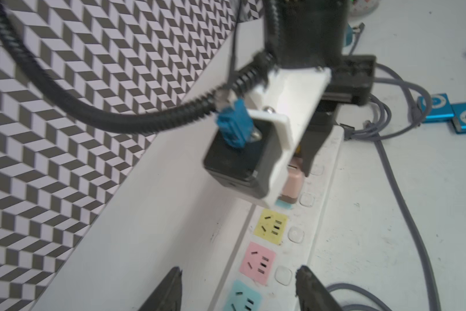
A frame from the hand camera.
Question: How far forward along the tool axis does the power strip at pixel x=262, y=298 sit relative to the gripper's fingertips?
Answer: 65 millimeters

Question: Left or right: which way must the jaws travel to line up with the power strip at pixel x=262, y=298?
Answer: right

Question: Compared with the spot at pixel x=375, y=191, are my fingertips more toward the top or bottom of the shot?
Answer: bottom

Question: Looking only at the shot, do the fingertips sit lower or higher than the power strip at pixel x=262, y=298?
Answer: higher

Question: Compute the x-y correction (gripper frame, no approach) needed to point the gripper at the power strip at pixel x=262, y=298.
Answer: 34 millimeters to the right, then 132 millimeters down

